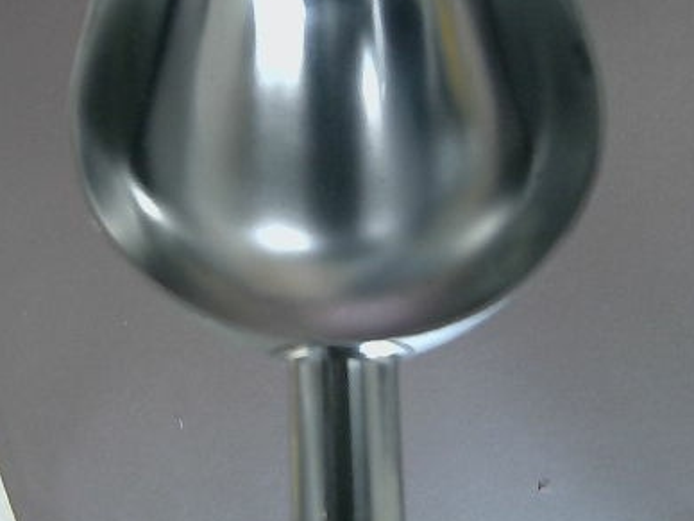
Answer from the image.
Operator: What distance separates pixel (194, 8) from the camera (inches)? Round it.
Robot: 5 inches or so.
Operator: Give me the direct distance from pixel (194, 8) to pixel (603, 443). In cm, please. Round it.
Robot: ~39 centimeters
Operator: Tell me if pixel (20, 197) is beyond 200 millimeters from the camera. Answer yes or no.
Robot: yes
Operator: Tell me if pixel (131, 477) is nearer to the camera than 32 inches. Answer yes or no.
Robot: yes
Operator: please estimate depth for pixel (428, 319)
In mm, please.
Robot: 117 millimeters from the camera.
